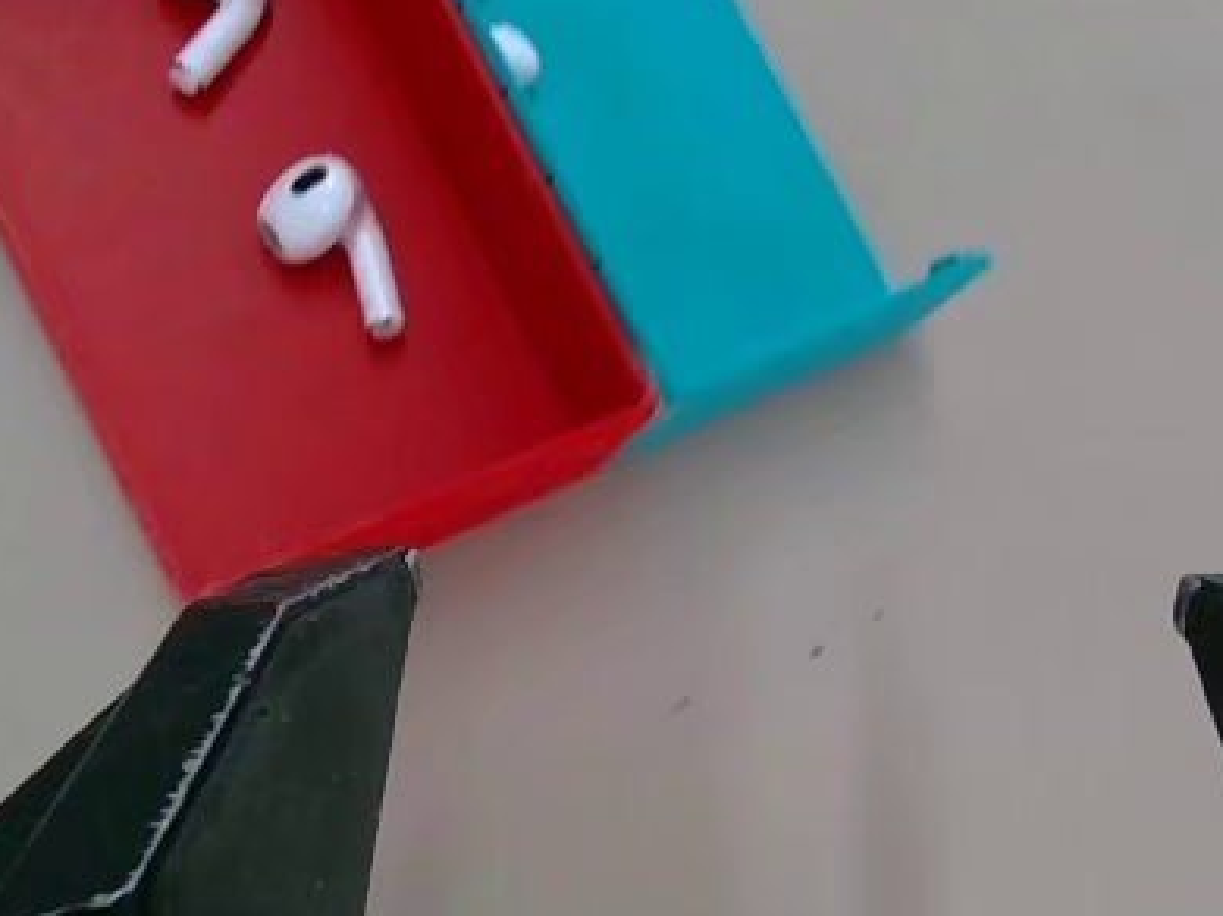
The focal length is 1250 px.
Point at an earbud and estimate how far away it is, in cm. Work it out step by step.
Position in the image: (312, 208)
Endpoints: (279, 178), (397, 295)
Size in the image = √((397 − 279)² + (295 − 178)²) = 166 px
True size ≈ 2.6 cm
Depth = focal length × true size ÷ size in the image = 1250 × 2.6 ÷ 166 = 19.6 cm
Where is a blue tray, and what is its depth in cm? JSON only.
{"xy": [729, 252], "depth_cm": 23.5}
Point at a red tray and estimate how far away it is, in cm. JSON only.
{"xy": [506, 340], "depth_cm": 21.4}
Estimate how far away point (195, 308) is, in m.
0.197
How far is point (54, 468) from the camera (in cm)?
18.5
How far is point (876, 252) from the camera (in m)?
0.252
